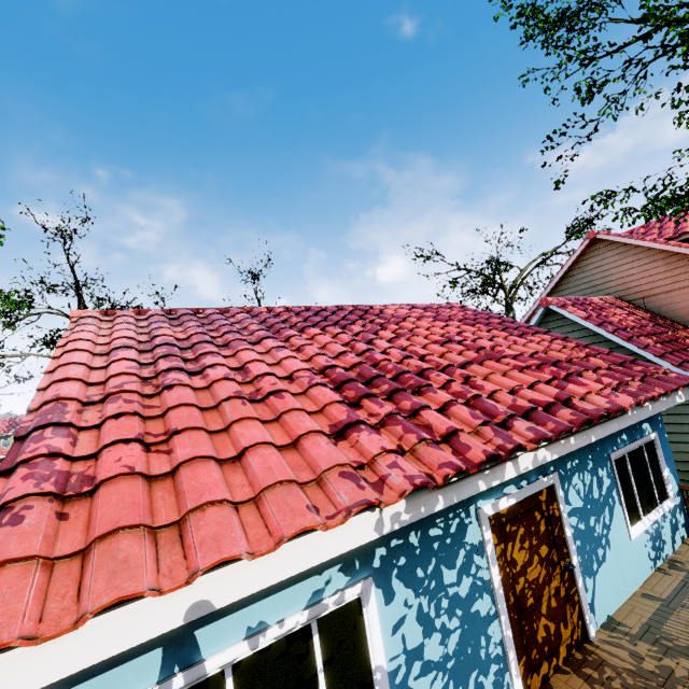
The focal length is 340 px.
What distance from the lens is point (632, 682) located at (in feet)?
13.4

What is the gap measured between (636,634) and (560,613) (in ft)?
3.80

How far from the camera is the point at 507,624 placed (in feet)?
13.3

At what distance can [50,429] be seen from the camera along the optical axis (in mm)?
3156

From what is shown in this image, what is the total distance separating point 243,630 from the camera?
9.08 ft

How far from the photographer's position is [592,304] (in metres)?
12.5

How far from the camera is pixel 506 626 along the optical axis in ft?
13.3

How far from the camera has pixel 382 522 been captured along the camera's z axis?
2861mm

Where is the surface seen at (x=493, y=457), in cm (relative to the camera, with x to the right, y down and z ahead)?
(152, 115, 352)

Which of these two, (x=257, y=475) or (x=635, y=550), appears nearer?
(x=257, y=475)

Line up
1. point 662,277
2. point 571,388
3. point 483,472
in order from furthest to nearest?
point 662,277, point 571,388, point 483,472

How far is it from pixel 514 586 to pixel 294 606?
118 inches

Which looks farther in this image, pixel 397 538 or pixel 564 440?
pixel 564 440

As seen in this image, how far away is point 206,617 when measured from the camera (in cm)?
266

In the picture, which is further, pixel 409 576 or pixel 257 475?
pixel 409 576

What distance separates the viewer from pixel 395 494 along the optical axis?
2.97m

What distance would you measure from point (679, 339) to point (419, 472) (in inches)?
500

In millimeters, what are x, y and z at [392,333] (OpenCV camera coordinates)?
(1065, -251, 7660)

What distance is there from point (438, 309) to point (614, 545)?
688 centimetres

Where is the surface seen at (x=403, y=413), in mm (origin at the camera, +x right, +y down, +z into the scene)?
(733, 868, 4305)

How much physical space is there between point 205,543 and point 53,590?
0.81 m

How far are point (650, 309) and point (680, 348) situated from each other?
4140mm

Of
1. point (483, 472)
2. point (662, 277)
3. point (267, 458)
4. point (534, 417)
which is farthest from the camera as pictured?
point (662, 277)
